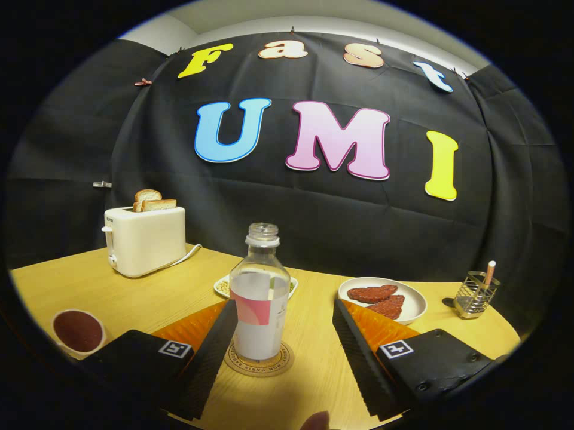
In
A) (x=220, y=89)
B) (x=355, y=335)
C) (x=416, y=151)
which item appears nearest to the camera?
(x=355, y=335)

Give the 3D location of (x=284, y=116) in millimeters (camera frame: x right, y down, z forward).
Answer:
(-9, -397, 604)

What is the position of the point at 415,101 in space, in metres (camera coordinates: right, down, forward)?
(0.490, -0.516, 0.504)

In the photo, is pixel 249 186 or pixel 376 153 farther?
pixel 249 186

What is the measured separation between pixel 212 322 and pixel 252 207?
570 millimetres

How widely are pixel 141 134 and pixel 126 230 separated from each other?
0.840 metres

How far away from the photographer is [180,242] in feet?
1.584

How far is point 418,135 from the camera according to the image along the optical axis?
0.522m

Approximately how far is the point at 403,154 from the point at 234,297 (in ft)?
2.182

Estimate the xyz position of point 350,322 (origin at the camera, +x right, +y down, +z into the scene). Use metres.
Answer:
(0.040, 0.077, 0.101)

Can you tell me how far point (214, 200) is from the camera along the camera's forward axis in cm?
68.3

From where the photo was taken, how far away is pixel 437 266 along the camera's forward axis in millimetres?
547

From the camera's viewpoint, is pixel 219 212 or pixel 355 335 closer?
pixel 355 335

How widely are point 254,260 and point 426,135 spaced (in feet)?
2.422

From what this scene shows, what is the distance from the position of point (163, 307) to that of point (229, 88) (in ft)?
2.918

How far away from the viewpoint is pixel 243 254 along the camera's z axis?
26.67 inches

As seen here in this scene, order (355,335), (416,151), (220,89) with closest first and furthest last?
(355,335), (416,151), (220,89)

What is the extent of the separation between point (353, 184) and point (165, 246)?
1.900ft

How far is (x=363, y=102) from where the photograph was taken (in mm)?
548

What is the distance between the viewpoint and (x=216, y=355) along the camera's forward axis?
0.248ft

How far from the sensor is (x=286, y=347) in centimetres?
18.1

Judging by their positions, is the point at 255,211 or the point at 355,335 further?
the point at 255,211

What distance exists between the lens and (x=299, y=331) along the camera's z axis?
0.223m
